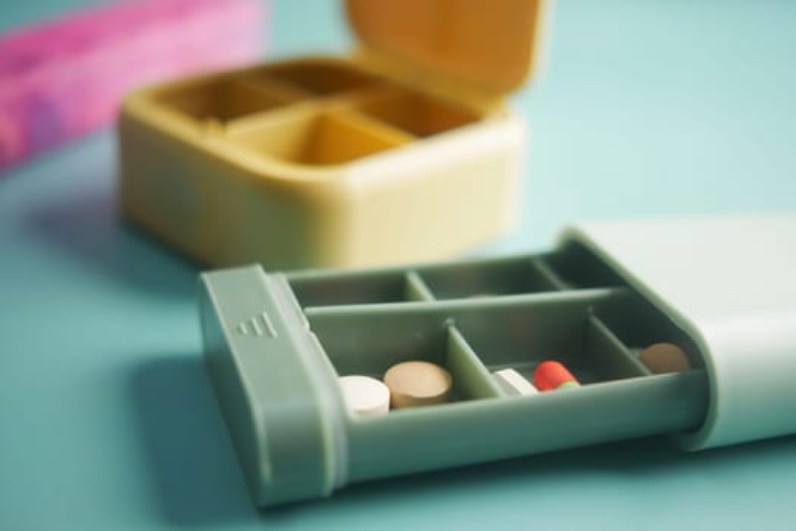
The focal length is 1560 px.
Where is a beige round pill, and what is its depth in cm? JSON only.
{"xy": [417, 384], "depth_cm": 23.4}
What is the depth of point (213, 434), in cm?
23.5
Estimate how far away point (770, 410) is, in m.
0.229
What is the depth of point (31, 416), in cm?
23.7
